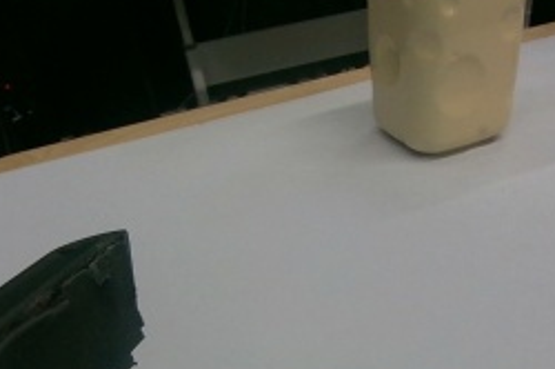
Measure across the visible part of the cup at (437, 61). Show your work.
True size ≈ 9.9 cm
Edges: (369, 61), (518, 61)
Apparent size = 518 - 369 = 149 px
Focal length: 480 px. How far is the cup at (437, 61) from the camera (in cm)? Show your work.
Distance = focal length · true size / apparent size = 480 · 9.9 / 149 = 31.9 cm
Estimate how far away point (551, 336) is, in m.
0.20
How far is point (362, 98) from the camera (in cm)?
44.4
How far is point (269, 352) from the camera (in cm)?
21.2
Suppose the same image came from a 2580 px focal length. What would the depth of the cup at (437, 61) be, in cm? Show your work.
Distance = focal length · true size / apparent size = 2580 · 9.9 / 149 = 171.4 cm
